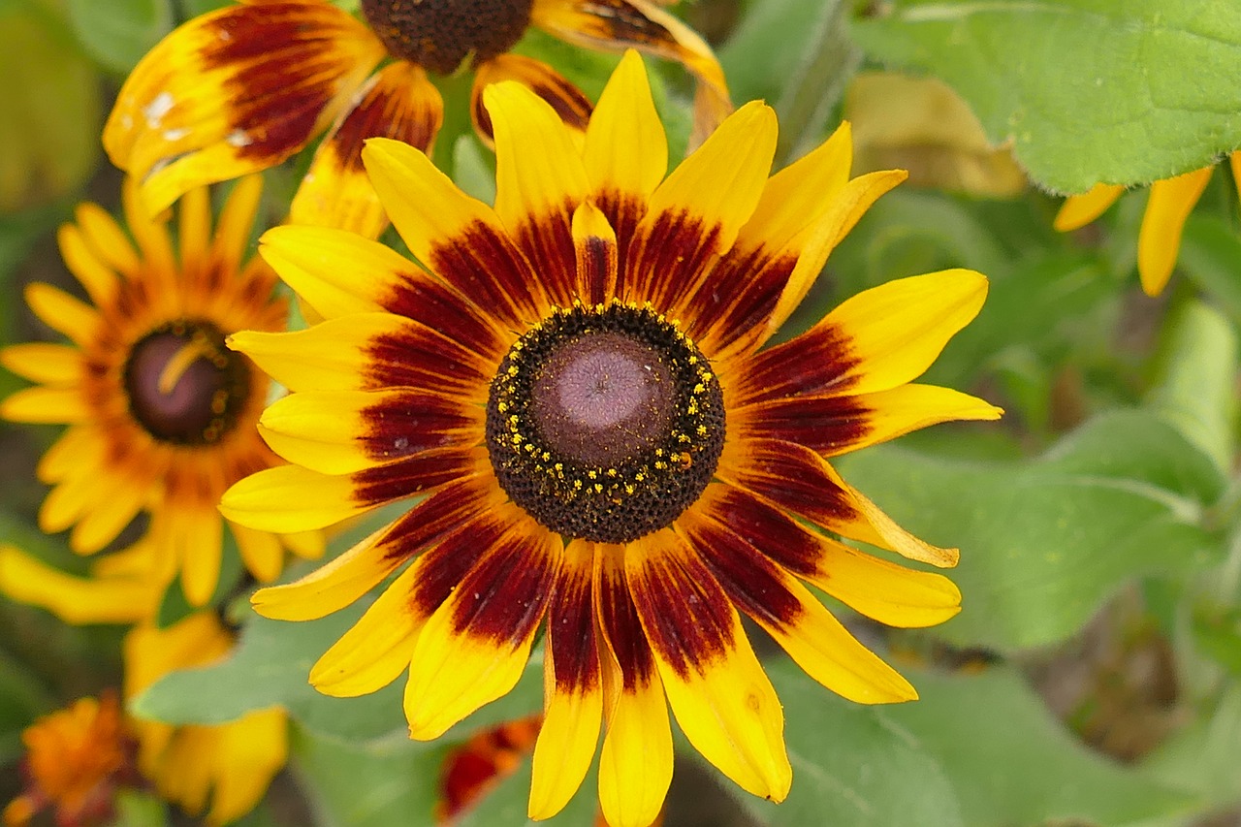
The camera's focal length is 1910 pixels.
The large green leaf at (1053, 523) has a depth from the camera of 22.5 centimeters.
Seen from the camera, the drooping petal at (568, 686) lies at a depth of 18.5 centimeters.
The camera depth at the green leaf at (292, 689) is 22.4 centimeters.
